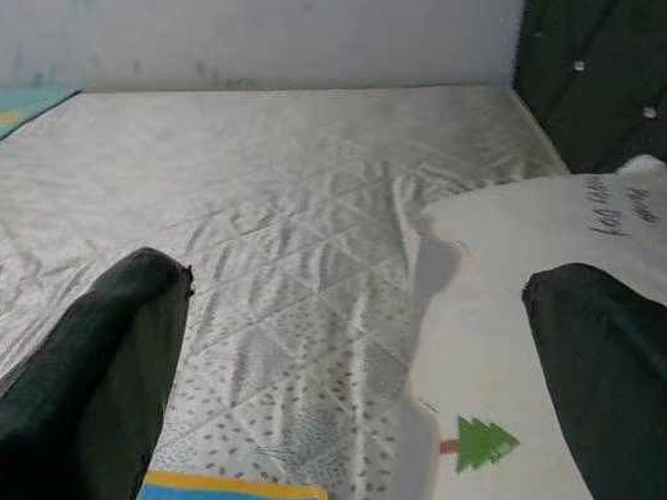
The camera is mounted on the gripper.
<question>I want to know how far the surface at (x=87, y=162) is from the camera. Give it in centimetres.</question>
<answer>~108.3 centimetres.</answer>
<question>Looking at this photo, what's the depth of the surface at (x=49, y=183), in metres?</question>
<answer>~1.007 metres.</answer>
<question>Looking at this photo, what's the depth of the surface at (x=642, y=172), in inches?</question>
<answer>~24.7 inches.</answer>
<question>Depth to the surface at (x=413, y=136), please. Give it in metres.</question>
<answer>~1.108 metres.</answer>
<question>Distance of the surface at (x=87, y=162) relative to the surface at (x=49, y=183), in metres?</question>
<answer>~0.102 metres.</answer>
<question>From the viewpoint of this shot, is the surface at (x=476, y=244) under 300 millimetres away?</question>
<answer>No.</answer>
